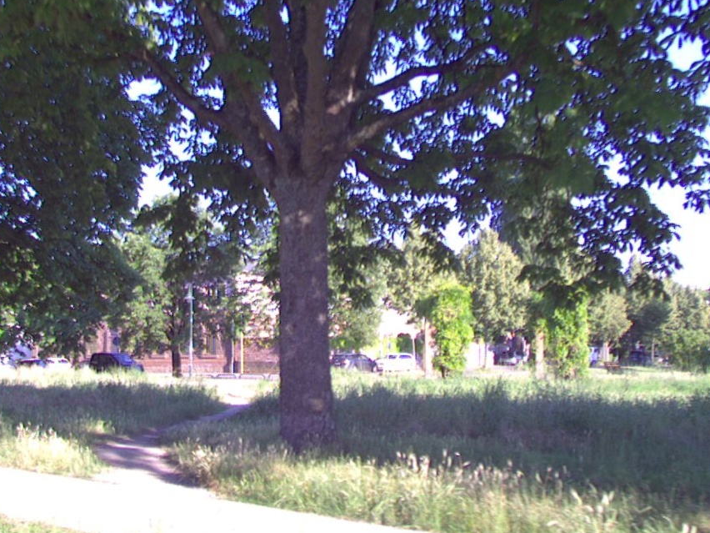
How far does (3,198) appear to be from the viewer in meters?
20.2

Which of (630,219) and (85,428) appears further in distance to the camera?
(630,219)

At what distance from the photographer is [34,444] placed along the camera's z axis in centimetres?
968

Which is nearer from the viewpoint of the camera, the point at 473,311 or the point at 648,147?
the point at 648,147

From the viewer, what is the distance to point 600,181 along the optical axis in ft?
39.8

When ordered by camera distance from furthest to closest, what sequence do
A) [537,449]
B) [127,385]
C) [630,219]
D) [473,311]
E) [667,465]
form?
[473,311]
[127,385]
[630,219]
[537,449]
[667,465]

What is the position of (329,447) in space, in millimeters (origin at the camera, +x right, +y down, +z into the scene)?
(-261, 1731, 8100)

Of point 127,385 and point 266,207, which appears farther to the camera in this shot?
point 127,385

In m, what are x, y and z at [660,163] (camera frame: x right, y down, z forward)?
(3.62, -1.16, 10.57)

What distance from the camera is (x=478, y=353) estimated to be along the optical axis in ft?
104

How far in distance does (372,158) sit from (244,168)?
7.67 ft

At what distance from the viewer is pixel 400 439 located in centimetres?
878

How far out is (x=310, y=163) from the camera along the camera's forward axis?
32.7 feet

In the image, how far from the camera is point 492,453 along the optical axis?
7948mm

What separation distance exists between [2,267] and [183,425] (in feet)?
34.6

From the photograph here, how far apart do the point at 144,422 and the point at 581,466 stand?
733cm

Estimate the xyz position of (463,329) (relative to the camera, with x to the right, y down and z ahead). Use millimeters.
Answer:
(3988, 2331, 31616)

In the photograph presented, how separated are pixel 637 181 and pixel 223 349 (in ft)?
175

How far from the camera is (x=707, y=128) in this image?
10592mm

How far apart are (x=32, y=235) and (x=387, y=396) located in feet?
26.8

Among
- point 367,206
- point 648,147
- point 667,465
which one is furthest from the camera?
point 367,206

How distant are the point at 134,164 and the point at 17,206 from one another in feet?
15.0

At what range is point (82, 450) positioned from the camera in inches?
364
